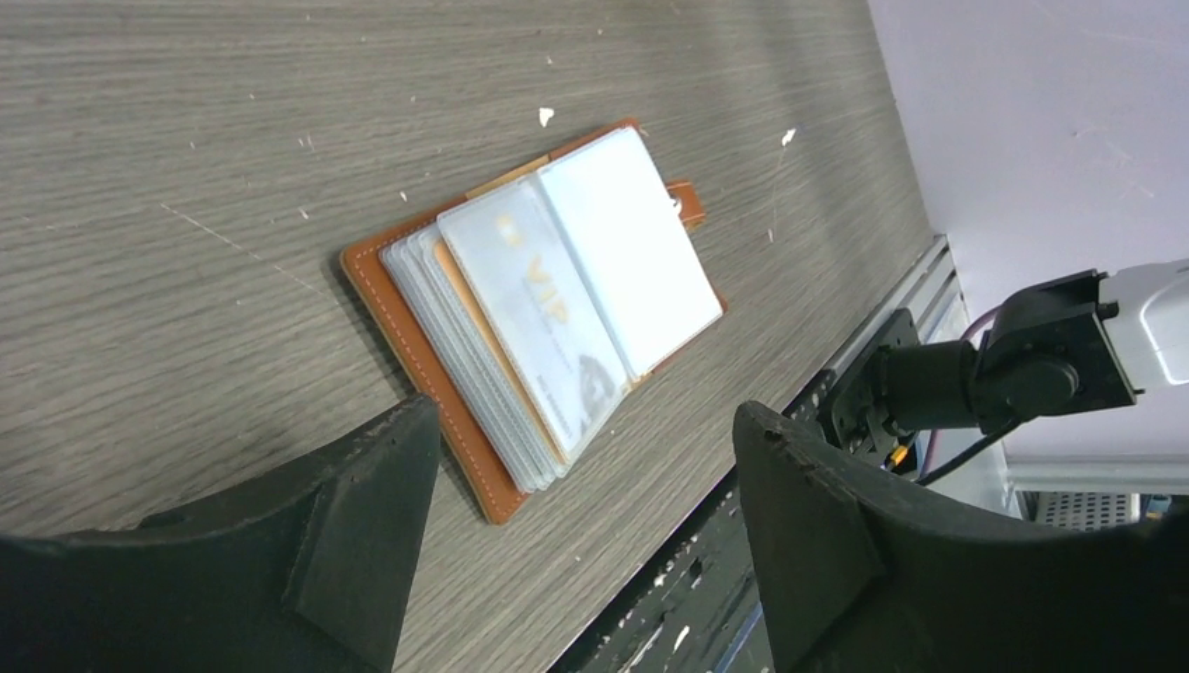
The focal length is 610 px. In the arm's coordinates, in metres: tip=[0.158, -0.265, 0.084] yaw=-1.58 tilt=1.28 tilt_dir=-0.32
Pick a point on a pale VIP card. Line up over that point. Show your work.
Pale VIP card: at (509, 251)
Where the gripper would land: (433, 437)
Gap right in the picture ≈ 0.009 m
Gap up in the picture ≈ 0.061 m
Picture right, in the arm's axes = (cos(yaw), sin(yaw)) = (cos(-1.58), sin(-1.58)) = (-0.009, -1.000)
Picture up, in the arm's axes = (-sin(yaw), cos(yaw)) = (1.000, -0.009)
Move = gap right × picture right + gap up × picture up = 0.009 × (-0.009, -1.000) + 0.061 × (1.000, -0.009) = (0.061, -0.010) m
New position = tip + move = (0.158, -0.265) + (0.061, -0.010) = (0.219, -0.275) m
Length of the move = √(0.061² + (-0.010)²) = 0.062 m
Lined up before the move (within 0.02 m)? 0.062 ≥ 0.02, so no
